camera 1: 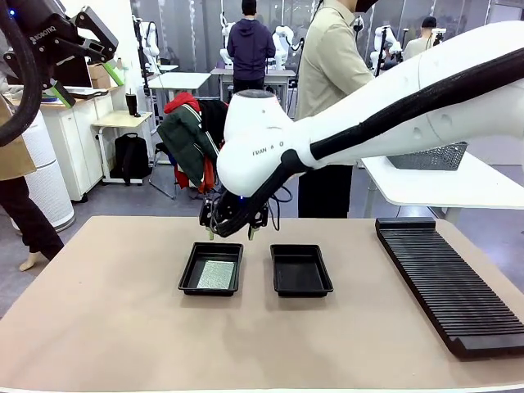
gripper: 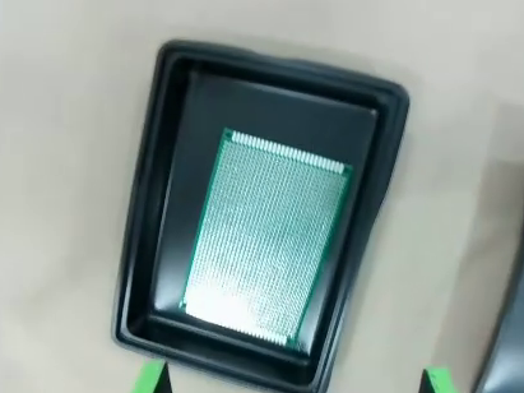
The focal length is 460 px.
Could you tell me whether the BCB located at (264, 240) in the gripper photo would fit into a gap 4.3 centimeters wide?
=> No
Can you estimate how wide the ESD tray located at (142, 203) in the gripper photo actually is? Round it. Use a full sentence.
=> The estimated width of the ESD tray located at (142, 203) in the gripper photo is 13 centimeters.
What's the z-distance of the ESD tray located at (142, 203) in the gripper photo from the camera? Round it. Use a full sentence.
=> From where the picture was taken, the ESD tray located at (142, 203) in the gripper photo is about 25 centimeters away.
